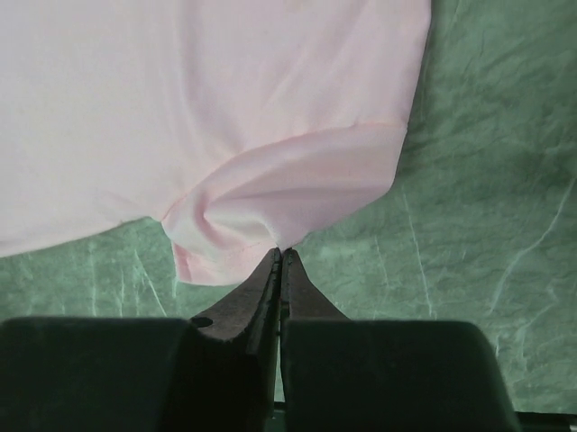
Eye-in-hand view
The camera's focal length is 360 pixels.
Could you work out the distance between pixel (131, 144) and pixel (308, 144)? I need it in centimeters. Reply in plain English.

A string stretched from pixel (131, 144) to pixel (308, 144) would measure 12.9 cm.

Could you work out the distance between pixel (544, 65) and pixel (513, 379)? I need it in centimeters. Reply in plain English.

A string stretched from pixel (544, 65) to pixel (513, 379) would measure 19.1 cm.

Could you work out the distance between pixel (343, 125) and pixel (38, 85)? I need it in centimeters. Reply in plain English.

A string stretched from pixel (343, 125) to pixel (38, 85) would measure 22.0 cm.

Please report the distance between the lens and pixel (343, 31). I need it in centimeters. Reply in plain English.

Pixel (343, 31) lies at roughly 18.6 cm from the camera.

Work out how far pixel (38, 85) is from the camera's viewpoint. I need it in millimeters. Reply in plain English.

Pixel (38, 85) has a depth from the camera of 250 mm.

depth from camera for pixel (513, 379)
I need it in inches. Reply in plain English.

From where the picture was taken, pixel (513, 379) is about 9.0 in away.

